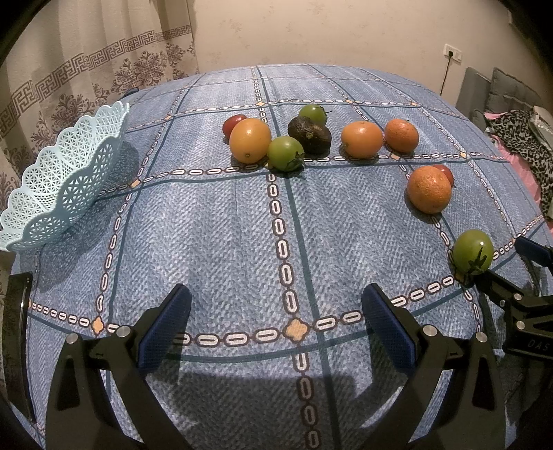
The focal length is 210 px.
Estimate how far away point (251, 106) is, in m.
0.242
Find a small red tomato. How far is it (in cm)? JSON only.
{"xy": [227, 127], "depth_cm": 18.2}
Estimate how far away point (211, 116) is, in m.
0.229
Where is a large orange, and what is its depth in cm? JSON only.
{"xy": [250, 136], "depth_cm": 15.3}
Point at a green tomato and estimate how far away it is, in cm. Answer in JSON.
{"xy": [285, 152], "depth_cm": 15.2}
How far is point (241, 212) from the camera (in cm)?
14.4
